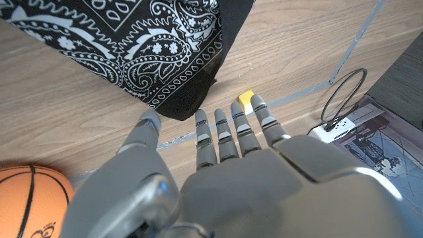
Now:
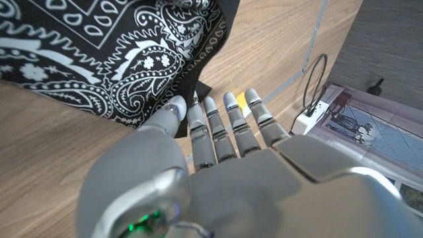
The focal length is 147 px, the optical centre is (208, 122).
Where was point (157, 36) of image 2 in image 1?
[169, 26]
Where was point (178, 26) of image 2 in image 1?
[189, 19]
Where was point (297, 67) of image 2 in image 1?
[323, 77]
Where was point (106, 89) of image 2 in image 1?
[119, 65]
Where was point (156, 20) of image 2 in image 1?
[169, 11]
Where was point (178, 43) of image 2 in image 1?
[187, 35]
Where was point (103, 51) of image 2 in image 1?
[118, 34]
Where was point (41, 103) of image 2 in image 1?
[72, 64]
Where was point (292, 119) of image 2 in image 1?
[307, 129]
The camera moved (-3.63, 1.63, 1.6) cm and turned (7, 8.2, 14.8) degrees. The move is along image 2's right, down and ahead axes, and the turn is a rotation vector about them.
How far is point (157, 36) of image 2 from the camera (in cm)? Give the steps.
Match in image 1: (169, 26)
Lens distortion: small, but non-square pixels can throw off triangulation
Estimated depth ≈ 14.1 cm
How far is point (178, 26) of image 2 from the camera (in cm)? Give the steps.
Match in image 1: (189, 19)
Lens distortion: small, but non-square pixels can throw off triangulation
Estimated depth ≈ 14.6 cm
